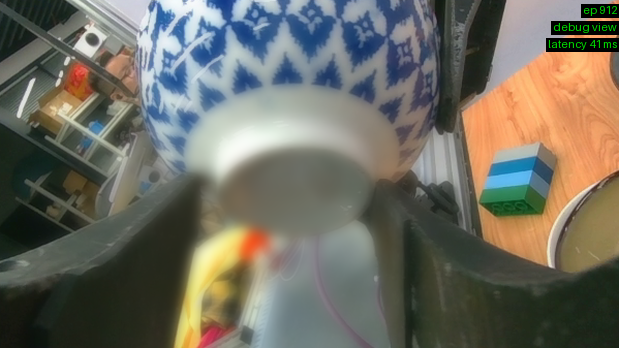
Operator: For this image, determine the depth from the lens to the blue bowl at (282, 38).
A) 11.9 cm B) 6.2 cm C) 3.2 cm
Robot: A
